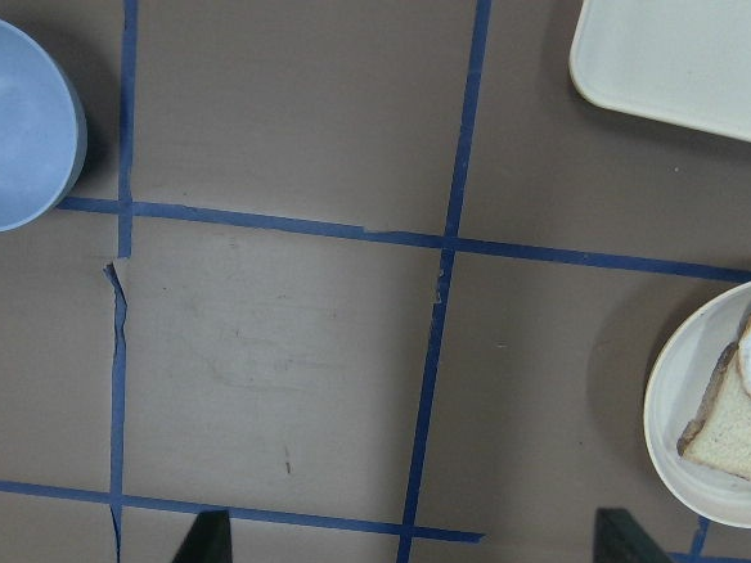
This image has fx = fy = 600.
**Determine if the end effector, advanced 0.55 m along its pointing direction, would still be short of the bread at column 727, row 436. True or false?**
False.

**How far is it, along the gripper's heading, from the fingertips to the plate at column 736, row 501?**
300 mm.

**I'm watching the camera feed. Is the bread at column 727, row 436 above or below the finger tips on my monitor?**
Above.

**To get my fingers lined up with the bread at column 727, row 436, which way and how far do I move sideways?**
263 mm right.

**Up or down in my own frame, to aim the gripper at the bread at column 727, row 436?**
Down.

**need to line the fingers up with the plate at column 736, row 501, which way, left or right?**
Right.

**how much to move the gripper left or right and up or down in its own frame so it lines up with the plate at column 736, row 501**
283 mm right, 129 mm down.

